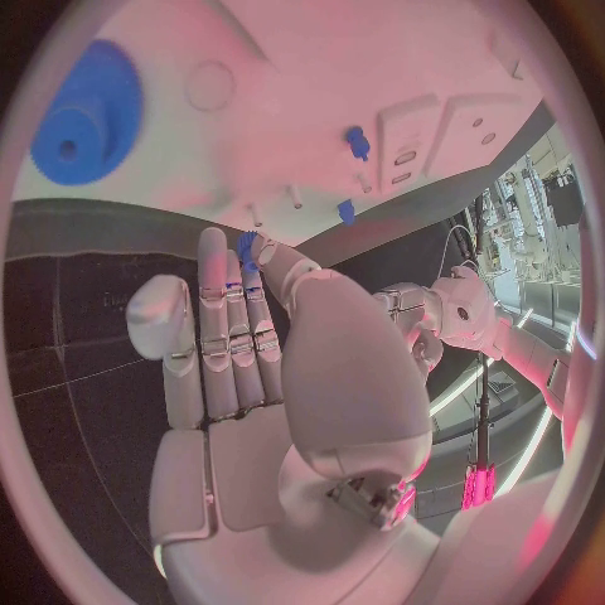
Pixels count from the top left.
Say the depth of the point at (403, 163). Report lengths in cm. 13.1 centimetres
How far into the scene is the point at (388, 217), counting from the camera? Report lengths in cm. 31.1 centimetres
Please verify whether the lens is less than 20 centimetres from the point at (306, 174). yes
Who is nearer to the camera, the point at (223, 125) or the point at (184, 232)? the point at (223, 125)
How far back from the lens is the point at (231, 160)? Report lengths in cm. 9.5 centimetres
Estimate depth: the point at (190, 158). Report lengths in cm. 7.8 centimetres
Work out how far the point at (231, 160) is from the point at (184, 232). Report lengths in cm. 9.2 centimetres
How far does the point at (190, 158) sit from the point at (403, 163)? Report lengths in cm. 18.7 centimetres
